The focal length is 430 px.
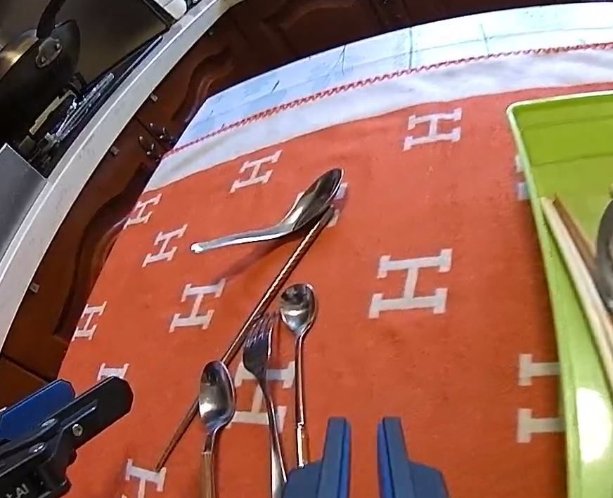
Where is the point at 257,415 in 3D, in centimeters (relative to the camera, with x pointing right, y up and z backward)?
(-3.1, -9.8, -24.3)

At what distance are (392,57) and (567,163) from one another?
0.28 metres

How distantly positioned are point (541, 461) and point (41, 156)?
29.57 inches

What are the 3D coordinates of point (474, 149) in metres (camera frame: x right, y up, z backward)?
(0.120, 0.076, -0.292)

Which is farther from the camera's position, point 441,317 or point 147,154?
point 147,154

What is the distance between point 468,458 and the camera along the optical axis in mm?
170

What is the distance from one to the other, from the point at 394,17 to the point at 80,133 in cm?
63.4

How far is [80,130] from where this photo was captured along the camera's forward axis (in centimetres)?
60.7

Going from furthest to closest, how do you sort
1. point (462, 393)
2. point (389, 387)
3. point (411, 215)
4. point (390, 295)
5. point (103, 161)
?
point (103, 161) → point (411, 215) → point (390, 295) → point (389, 387) → point (462, 393)

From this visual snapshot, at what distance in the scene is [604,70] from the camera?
284 mm

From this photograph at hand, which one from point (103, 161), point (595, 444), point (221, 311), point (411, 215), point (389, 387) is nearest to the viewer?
point (595, 444)

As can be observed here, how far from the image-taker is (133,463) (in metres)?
0.27

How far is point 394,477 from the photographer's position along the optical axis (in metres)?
0.09

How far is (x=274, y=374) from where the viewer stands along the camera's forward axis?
0.839 ft

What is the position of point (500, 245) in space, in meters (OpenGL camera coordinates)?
(0.112, 0.005, -0.233)

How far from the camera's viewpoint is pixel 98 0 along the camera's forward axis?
0.76 metres

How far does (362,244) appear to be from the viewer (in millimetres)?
286

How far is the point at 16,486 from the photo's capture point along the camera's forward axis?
0.11m

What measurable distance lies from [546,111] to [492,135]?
6.6 centimetres

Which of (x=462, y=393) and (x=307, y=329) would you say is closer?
(x=462, y=393)

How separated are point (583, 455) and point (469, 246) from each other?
0.14 m

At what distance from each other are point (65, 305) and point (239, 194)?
0.30 m

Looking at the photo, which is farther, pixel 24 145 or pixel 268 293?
pixel 24 145
